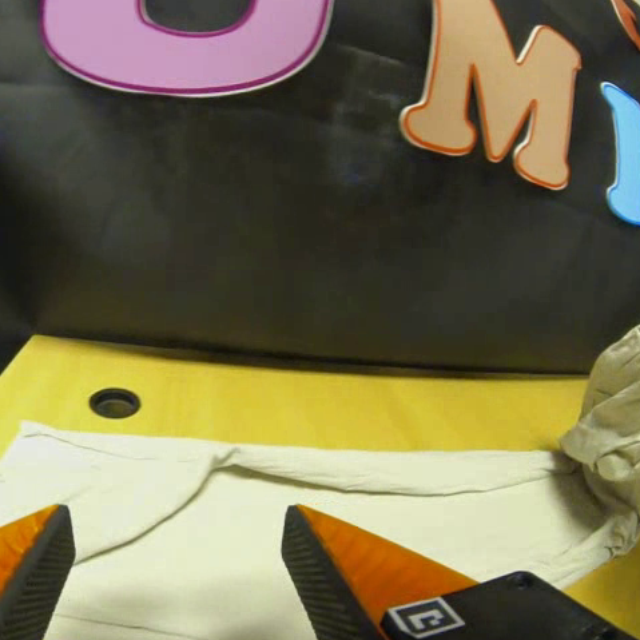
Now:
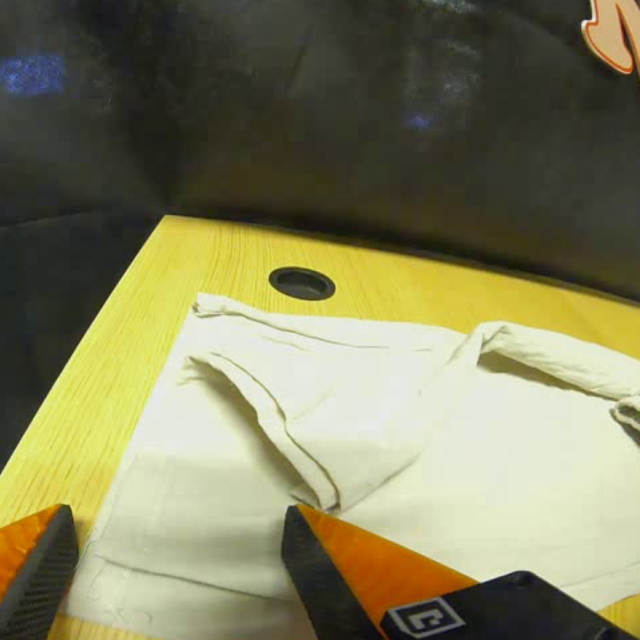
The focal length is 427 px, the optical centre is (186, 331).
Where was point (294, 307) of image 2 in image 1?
[97, 427]
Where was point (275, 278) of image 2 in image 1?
[95, 399]
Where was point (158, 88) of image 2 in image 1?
[9, 238]
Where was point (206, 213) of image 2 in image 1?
[65, 333]
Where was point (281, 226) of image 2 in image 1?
[127, 344]
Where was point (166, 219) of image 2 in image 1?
[33, 339]
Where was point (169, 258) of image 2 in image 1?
[23, 377]
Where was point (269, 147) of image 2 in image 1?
[99, 282]
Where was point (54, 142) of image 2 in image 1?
out of view
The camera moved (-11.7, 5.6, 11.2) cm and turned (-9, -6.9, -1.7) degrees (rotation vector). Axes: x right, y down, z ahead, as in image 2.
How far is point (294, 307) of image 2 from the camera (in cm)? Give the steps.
In image 1: (97, 427)
Lens distortion: too large to triangulate
Depth by eye ≈ 32.0 cm
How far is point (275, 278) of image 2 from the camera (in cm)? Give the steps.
In image 1: (95, 399)
Lens distortion: too large to triangulate
Depth by eye ≈ 35.5 cm
